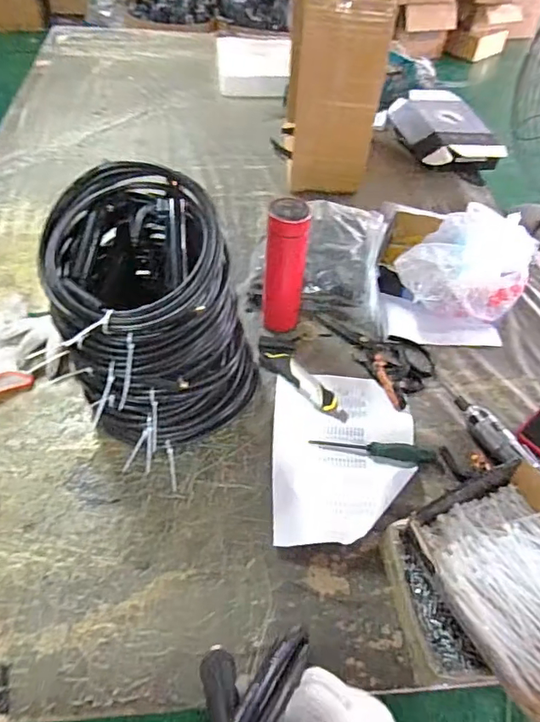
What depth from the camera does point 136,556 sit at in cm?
65.4

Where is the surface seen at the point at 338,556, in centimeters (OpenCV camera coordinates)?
(9.0, 25.4, 66.3)

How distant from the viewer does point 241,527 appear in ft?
2.218

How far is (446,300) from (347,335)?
0.572 feet

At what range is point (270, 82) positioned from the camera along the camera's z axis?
1.491m

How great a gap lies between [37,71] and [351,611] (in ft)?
5.563

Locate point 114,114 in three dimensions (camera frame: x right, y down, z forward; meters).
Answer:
(-0.417, -0.660, 1.384)

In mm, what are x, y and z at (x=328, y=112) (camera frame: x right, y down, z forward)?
(117, -492, 1022)

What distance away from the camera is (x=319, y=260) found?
0.927 m

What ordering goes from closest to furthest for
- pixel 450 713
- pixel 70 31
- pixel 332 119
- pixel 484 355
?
pixel 484 355 → pixel 332 119 → pixel 450 713 → pixel 70 31

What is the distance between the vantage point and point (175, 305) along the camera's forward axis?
0.609 meters

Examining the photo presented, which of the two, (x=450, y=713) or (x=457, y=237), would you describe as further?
(x=450, y=713)

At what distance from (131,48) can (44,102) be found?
443 mm

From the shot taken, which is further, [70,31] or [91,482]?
[70,31]

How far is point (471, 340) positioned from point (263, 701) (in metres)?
0.748

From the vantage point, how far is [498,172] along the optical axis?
248.0cm

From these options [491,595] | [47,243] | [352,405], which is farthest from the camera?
[352,405]

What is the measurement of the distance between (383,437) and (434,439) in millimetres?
83

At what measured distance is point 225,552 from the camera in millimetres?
656

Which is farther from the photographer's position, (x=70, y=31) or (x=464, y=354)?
(x=70, y=31)

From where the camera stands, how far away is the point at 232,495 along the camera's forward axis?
707 millimetres

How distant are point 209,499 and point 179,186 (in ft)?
1.386

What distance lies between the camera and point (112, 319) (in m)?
0.584
